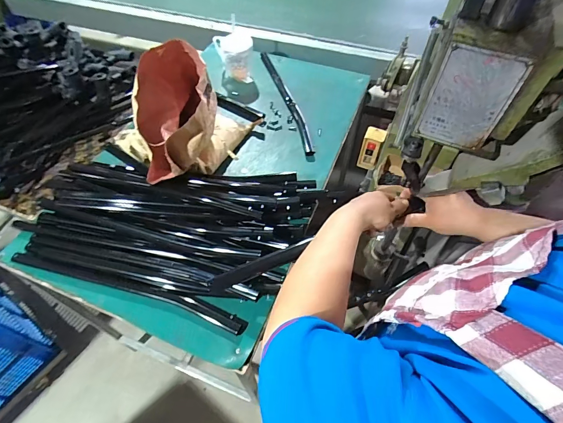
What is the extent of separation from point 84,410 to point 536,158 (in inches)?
65.20

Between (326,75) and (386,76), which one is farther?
(326,75)

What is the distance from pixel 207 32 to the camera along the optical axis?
4.197ft

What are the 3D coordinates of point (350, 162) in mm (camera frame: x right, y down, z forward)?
(395, -278, 1888)

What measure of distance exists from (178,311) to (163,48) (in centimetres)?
53.7

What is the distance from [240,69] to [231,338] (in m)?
0.845

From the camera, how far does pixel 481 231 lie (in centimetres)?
48.2

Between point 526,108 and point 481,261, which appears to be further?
point 526,108

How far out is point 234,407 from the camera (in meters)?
1.219

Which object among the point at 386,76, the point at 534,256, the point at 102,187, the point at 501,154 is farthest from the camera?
the point at 386,76

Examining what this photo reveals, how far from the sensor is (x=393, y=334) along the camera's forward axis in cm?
27.3

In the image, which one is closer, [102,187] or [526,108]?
[526,108]

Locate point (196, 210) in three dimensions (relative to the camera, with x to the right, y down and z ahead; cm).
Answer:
(-18.3, -0.3, 71.3)

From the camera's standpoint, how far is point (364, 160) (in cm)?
92.1

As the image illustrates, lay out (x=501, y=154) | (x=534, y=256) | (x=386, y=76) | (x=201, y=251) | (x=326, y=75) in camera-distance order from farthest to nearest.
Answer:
(x=326, y=75), (x=386, y=76), (x=201, y=251), (x=501, y=154), (x=534, y=256)

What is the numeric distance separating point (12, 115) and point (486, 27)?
1.175m

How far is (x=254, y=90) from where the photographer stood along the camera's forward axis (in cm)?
109.6

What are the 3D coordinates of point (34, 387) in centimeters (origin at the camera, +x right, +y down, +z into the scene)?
(-93.6, 66.5, 125.8)

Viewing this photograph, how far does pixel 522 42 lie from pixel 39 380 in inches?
66.46

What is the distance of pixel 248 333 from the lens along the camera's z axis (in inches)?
25.07

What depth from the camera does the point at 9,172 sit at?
85.3cm

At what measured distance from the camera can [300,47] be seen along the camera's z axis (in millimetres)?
1193

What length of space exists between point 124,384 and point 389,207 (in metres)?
1.441
